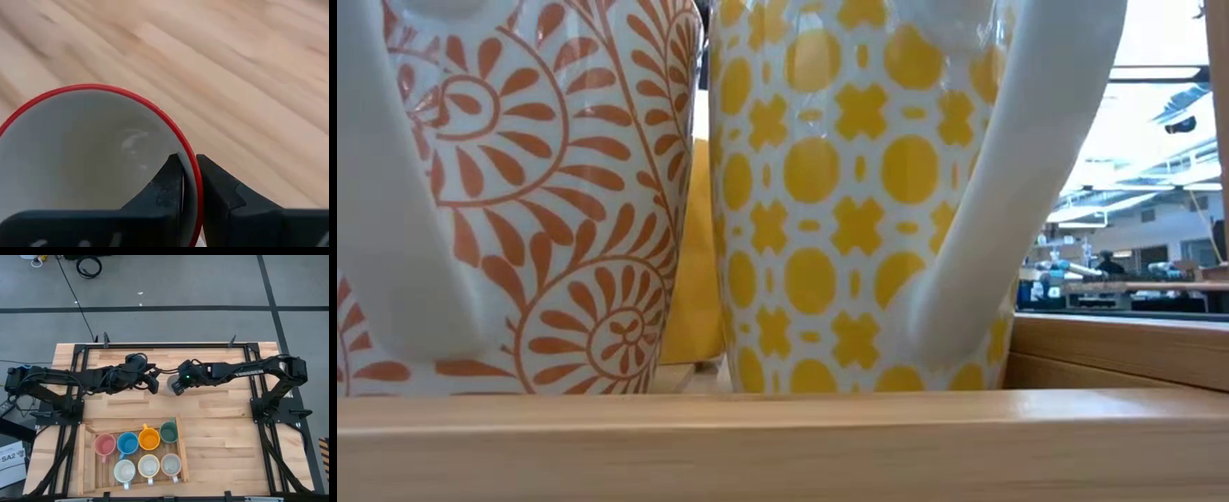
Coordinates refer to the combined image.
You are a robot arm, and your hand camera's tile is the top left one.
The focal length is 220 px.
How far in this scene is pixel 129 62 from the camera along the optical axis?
0.253 metres

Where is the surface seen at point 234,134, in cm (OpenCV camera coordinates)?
(6.5, 1.0, 20.7)

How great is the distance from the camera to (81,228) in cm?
3.6

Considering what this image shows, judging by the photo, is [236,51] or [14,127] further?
[236,51]

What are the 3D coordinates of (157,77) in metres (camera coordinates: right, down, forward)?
(-0.008, -0.049, 0.241)

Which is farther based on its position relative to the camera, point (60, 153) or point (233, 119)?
point (233, 119)

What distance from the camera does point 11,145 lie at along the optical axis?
0.353ft

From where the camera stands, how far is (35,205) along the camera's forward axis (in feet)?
0.376

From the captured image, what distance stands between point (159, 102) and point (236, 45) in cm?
10.1

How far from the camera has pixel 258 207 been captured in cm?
5.9

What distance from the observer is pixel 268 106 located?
0.209 metres

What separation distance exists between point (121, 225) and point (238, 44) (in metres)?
0.238

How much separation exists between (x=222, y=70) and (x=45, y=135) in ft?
0.578

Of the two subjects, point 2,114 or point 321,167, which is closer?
point 321,167

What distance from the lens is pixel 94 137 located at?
4.81 inches

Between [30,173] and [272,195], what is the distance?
17.9 centimetres

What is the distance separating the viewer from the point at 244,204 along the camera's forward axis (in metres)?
0.060
